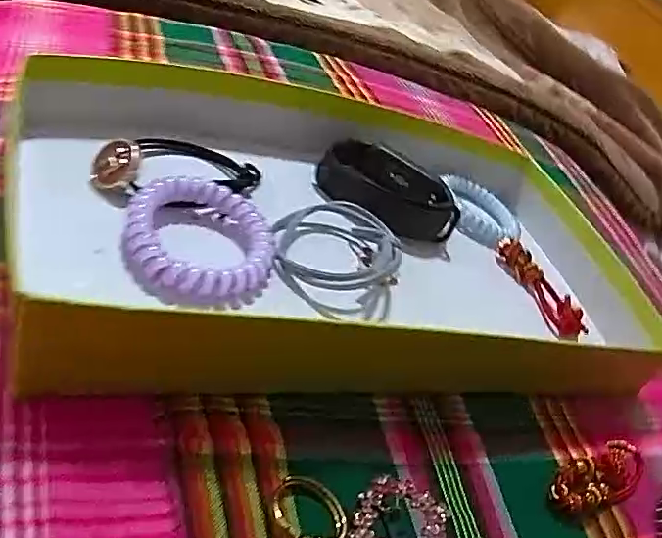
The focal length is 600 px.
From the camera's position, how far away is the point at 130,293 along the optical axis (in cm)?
17.2

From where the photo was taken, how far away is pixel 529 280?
0.28 meters

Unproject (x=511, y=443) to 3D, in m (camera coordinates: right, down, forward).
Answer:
(0.066, 0.057, 0.201)

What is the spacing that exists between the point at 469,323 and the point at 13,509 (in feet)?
0.59

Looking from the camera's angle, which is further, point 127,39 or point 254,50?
point 254,50

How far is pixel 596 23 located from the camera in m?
1.61

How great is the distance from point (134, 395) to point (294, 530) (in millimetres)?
54

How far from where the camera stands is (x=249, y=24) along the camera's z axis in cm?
52.5

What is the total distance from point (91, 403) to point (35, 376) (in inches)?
0.69

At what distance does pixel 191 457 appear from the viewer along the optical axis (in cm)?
14.1

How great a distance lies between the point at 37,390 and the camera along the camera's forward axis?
13.2 centimetres

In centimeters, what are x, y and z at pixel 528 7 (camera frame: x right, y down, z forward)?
(53.4, -69.3, 141.1)

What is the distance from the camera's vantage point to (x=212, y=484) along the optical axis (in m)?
0.14

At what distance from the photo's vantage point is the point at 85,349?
12.8cm

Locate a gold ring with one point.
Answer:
(310, 515)

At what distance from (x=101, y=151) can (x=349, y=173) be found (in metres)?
0.10

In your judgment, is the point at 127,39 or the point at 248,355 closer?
the point at 248,355
